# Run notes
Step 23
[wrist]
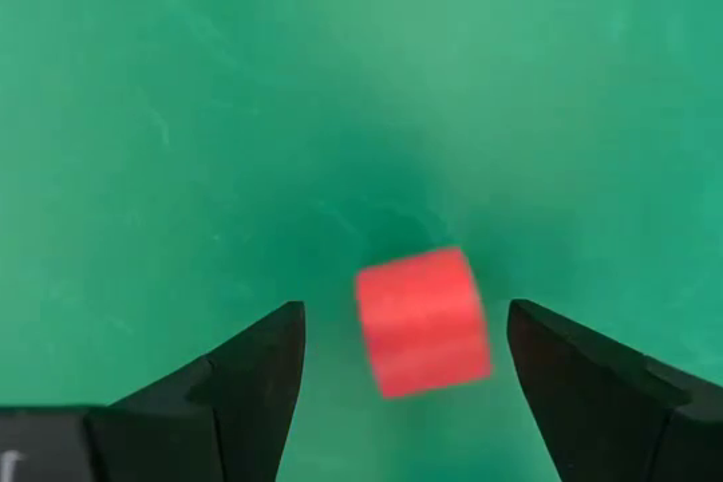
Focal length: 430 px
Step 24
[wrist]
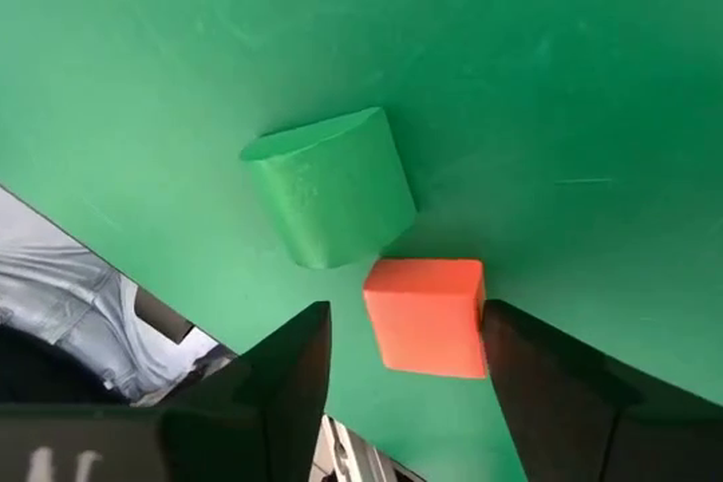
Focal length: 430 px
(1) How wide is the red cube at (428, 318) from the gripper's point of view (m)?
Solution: 0.028
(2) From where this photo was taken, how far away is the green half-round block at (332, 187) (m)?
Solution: 0.085
